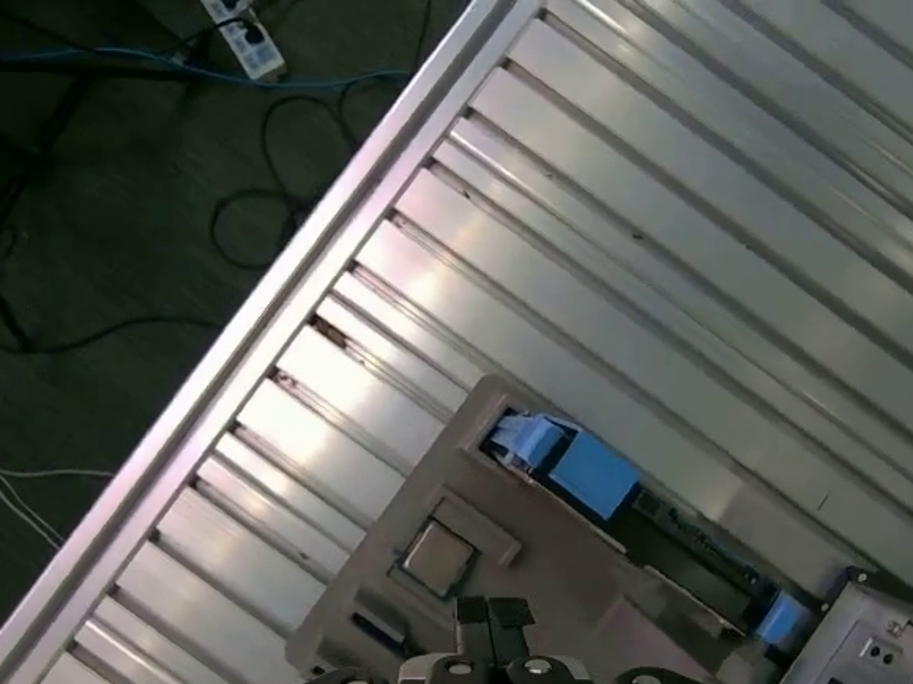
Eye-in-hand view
> Find the true width of the chip. (in meters) No need to be exact.
0.03 m
> Which of these is closer to the viewer: the disk or the case?
the disk
> How far into the scene is the chip, counting from the camera? (in meters) No need to be exact.
0.36 m
